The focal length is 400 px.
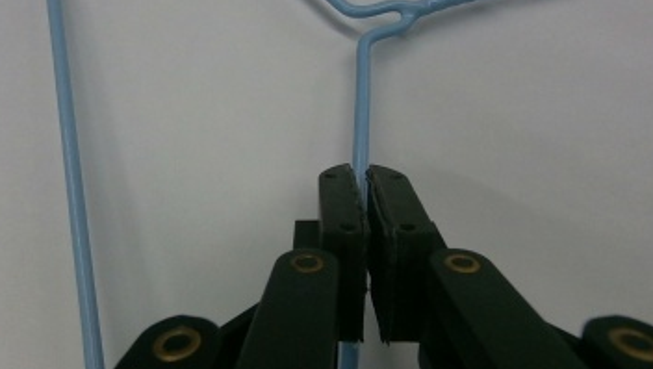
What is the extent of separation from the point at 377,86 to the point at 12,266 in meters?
0.126

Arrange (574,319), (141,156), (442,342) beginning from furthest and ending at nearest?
(141,156) → (574,319) → (442,342)

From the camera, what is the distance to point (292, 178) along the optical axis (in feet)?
0.406

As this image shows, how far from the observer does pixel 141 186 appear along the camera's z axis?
0.126 m

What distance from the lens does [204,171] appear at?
0.126 meters

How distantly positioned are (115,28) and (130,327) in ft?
0.340

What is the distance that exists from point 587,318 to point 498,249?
0.028 m

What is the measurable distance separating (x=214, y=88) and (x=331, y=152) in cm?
4.6

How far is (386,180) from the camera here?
0.304ft

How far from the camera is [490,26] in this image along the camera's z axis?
135 millimetres

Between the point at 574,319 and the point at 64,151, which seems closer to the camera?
the point at 574,319

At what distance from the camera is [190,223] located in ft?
0.399

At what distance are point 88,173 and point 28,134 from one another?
1.09 inches

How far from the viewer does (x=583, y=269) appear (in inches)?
4.40

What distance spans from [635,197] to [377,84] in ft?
0.271

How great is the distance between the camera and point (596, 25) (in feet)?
0.435

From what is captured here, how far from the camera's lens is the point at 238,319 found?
0.222 feet

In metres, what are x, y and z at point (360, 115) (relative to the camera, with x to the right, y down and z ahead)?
(0.011, -0.021, 0.124)

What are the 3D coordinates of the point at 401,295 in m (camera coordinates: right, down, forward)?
(0.014, 0.021, 0.077)

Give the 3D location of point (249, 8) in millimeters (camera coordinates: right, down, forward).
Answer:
(-28, -63, 142)

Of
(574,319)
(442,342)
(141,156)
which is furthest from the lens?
(141,156)

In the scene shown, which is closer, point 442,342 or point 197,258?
point 442,342
